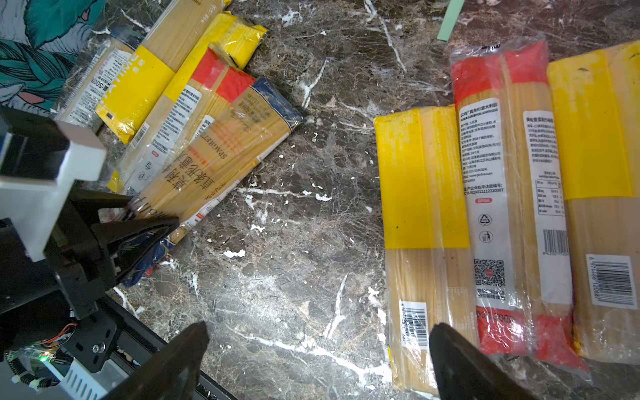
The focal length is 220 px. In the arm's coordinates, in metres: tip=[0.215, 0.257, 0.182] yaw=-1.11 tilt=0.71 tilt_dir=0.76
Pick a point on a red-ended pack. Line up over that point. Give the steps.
Red-ended pack: pixel (512, 178)
Spot straight below the gripper: (351, 285)
Gap right in the image ~ 0.155 m
Gap up in the image ~ 0.097 m
Image right, in the arm's axes = (cos(yaw), sin(yaw)) = (cos(-1.11), sin(-1.11)) = (0.445, -0.896)
Image up, in the arm's axes = (-sin(yaw), cos(yaw)) = (0.896, 0.445)
Move = gap right * image right + gap up * image up = 0.155 * (0.445, -0.896) + 0.097 * (0.896, 0.445) = (0.156, -0.096) m
New position = tip + move = (0.215, 0.257) + (0.156, -0.096) = (0.371, 0.161) m
Distance to move = sqrt(0.156**2 + (-0.096)**2) = 0.183 m
Lined up to begin with (within 0.02 m)? 0.183 >= 0.02, so no
